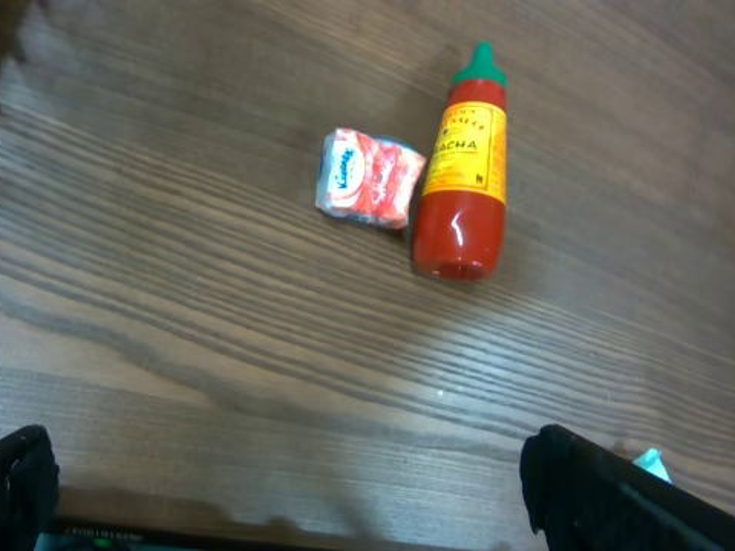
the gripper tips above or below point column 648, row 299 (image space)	below
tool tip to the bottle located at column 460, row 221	27 cm
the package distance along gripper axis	26 cm
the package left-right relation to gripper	right
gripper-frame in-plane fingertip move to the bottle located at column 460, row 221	right: 11 cm and down: 4 cm
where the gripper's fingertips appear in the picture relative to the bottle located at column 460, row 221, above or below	below
